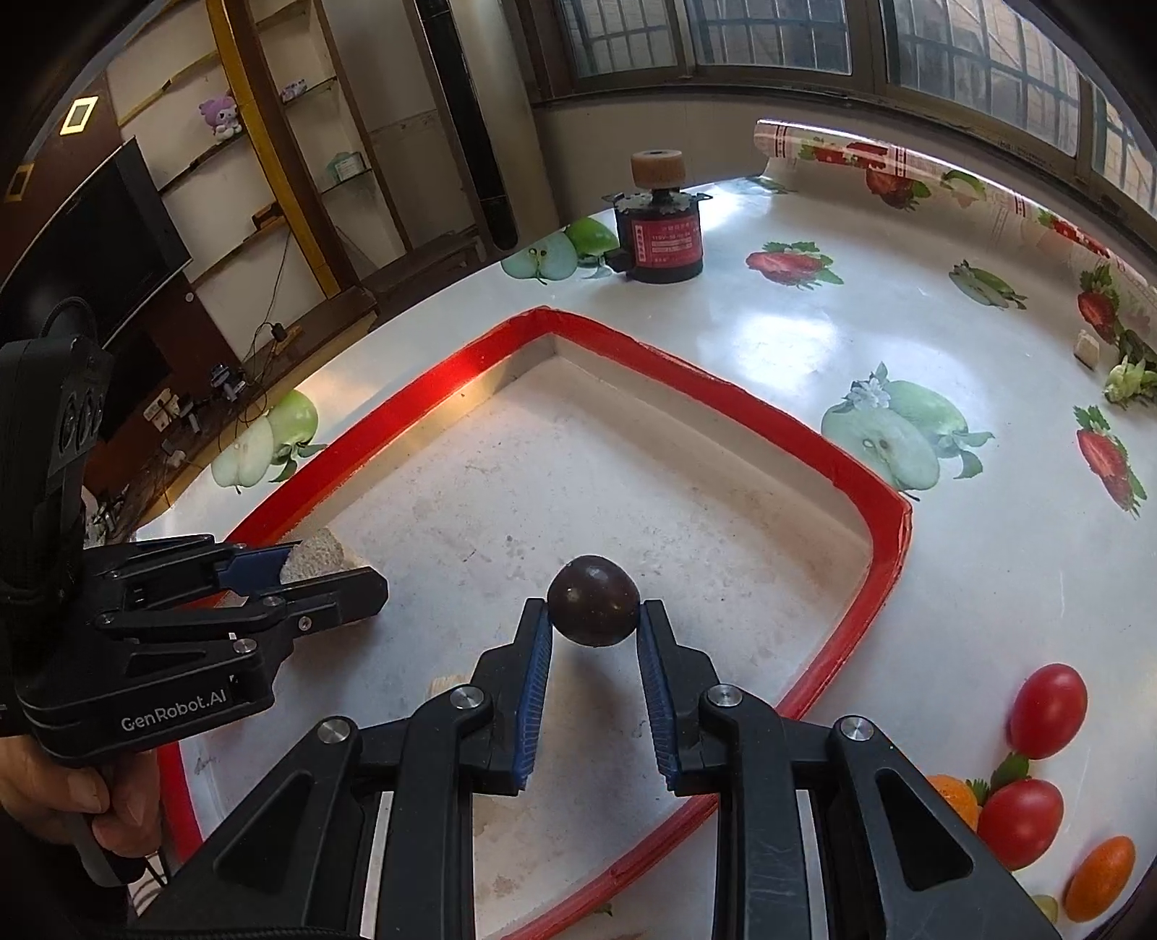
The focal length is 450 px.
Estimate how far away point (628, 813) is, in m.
0.11
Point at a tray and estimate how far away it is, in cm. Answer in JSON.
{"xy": [560, 439], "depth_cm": 19.8}
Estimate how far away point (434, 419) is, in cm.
21.5
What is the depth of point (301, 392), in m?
0.25
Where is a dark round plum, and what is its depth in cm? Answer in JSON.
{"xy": [592, 599], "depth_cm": 11.1}
